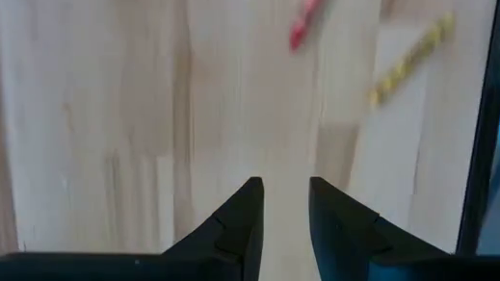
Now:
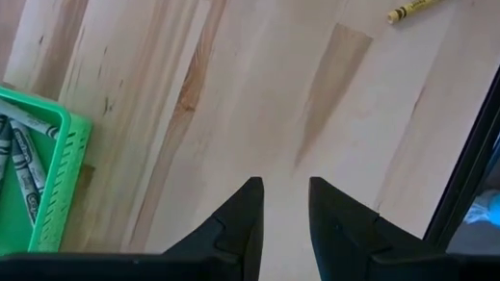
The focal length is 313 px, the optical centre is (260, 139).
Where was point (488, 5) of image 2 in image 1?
[458, 51]
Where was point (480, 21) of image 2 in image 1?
[454, 70]
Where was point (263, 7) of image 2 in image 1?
[235, 138]
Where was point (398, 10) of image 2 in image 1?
[376, 88]
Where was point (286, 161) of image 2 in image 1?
[310, 275]
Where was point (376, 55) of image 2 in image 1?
[367, 141]
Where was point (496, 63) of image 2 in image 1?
[476, 104]
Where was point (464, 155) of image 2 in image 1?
[468, 196]
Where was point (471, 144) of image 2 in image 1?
[471, 185]
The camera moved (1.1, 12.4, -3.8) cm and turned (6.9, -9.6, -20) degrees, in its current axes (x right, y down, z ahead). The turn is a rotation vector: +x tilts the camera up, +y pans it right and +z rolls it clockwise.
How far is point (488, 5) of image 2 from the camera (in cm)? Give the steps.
In image 1: (458, 51)
Lens distortion: small
Corrected for the turn = (458, 51) rotated by (-6.9, 9.6, 20) degrees = (551, 172)
Disparity in y = 172 − 5 = 167 px
Pixels from centre = 172 − 139 = 33 px
Depth = (focal length × move down − pixels from centre × move ahead) ÷ disparity = (313 × 12.4 − 33 × (-3.8)) ÷ 167 = (3881.2 − (-125.4)) ÷ 167 = 4006.6 ÷ 167 = 24.0 cm
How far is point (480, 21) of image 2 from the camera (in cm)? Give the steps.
In image 1: (454, 70)
Lens distortion: small
Corrected for the turn = (454, 70) rotated by (-6.9, 9.6, 20) degrees = (541, 190)
Disparity in y = 190 − 21 = 169 px
Pixels from centre = 190 − 139 = 51 px
Depth = (focal length × move down − pixels from centre × move ahead) ÷ disparity = (313 × 12.4 − 51 × (-3.8)) ÷ 169 = (3881.2 − (-193.8)) ÷ 169 = 4075 ÷ 169 = 24.1 cm
